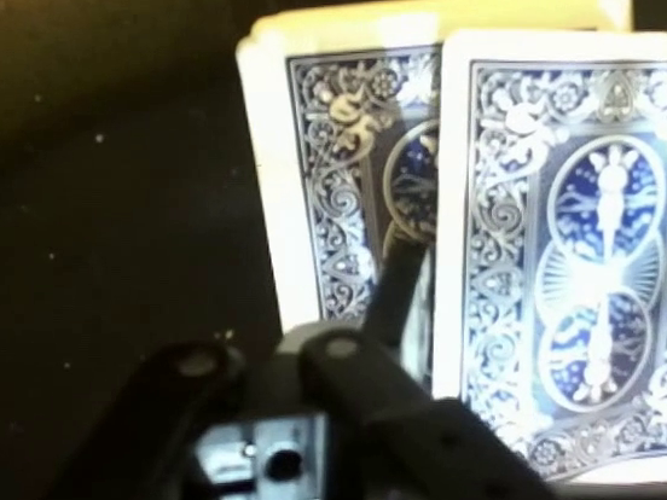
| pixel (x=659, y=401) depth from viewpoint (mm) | 168 |
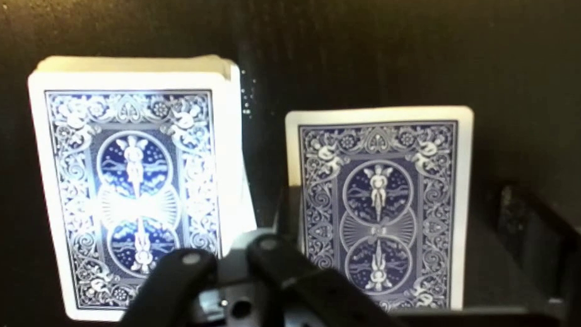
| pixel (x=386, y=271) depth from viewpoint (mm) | 173 |
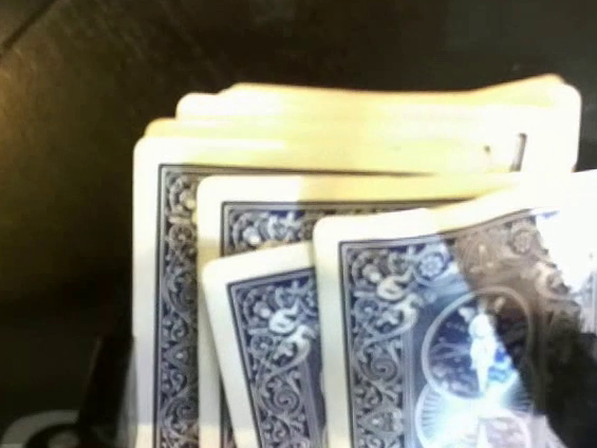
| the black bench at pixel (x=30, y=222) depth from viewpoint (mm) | 154 |
